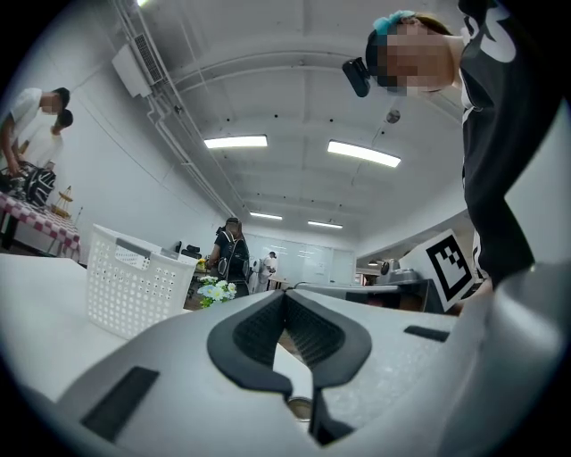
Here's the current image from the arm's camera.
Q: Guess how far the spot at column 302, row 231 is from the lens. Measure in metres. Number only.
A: 5.572
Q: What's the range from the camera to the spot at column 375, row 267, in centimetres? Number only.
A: 651.8
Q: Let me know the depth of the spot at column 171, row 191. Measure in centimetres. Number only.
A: 263.1
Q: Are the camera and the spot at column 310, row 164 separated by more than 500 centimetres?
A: no
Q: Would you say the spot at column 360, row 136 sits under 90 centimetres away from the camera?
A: no
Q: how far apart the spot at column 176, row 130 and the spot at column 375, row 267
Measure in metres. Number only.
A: 9.629
